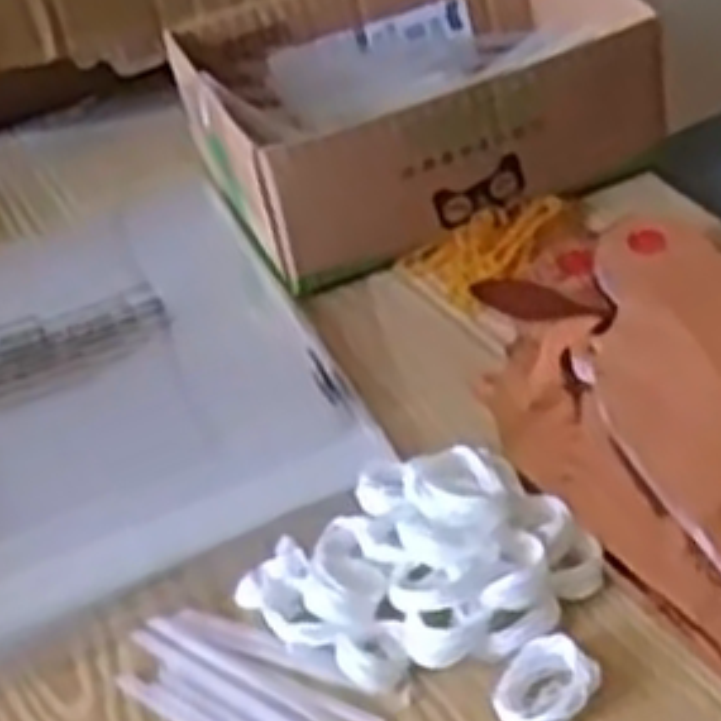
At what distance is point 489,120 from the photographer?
659mm

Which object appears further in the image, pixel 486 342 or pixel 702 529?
pixel 486 342

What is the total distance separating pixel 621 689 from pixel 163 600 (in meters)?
0.161

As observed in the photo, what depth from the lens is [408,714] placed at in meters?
0.493

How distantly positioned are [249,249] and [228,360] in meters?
0.071

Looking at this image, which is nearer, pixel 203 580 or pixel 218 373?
pixel 203 580

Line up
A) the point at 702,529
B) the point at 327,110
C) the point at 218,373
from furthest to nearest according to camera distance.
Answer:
1. the point at 327,110
2. the point at 218,373
3. the point at 702,529

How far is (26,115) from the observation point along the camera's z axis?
32.08 inches

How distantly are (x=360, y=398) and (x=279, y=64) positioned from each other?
0.653 feet

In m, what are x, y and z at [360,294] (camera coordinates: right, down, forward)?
(0.000, -0.027, 0.671)

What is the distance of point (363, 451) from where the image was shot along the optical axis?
0.588m

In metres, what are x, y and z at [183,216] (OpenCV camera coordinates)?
(-0.079, -0.065, 0.731)

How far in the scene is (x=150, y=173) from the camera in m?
0.776

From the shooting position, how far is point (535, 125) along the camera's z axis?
0.664 metres

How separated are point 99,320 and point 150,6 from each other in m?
0.196

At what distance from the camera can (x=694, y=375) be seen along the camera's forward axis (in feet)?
1.880

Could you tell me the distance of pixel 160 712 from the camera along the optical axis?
1.676 feet

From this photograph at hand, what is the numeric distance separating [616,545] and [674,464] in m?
0.039

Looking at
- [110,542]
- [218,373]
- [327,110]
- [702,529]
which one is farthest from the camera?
[327,110]

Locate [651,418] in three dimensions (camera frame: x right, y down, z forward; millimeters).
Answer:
(104, 21, 566)

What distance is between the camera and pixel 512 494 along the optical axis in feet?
1.778

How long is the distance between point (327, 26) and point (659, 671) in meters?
0.370
